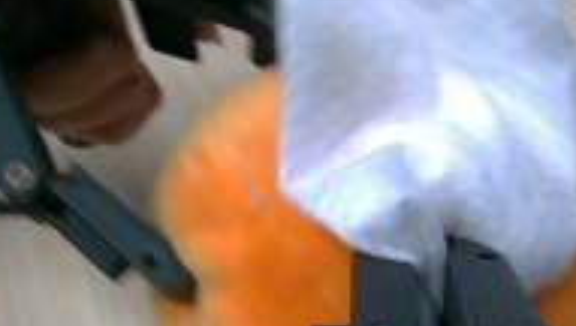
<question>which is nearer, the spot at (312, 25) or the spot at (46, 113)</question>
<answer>The spot at (312, 25).</answer>
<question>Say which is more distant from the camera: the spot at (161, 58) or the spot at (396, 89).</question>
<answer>The spot at (161, 58).</answer>
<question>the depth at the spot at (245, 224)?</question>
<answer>Around 11.1 centimetres.</answer>
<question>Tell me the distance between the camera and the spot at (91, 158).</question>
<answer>Around 33.1 centimetres.</answer>
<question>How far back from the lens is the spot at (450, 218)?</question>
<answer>Around 9.5 centimetres.</answer>
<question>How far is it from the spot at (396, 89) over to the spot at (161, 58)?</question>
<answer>Around 28.8 centimetres.</answer>
